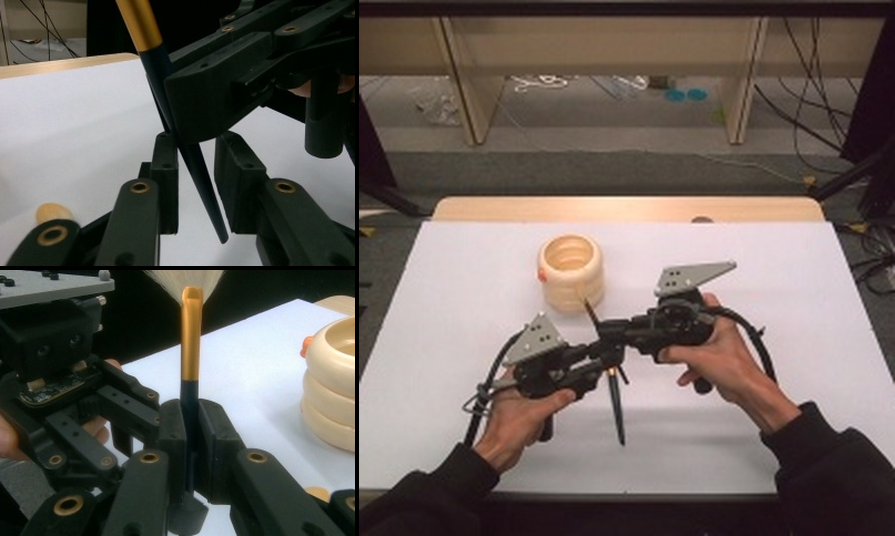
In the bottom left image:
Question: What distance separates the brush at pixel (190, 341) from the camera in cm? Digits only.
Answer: 9.1

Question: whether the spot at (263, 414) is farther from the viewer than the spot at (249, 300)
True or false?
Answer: False.

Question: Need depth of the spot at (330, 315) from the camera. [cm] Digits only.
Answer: 44.1

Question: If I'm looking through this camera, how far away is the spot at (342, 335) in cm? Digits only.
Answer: 23.9

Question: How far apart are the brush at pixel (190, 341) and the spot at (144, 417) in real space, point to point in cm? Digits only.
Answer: 6.6

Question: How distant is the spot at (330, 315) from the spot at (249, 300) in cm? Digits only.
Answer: 28.2

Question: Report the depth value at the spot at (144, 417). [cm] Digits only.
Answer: 14.4

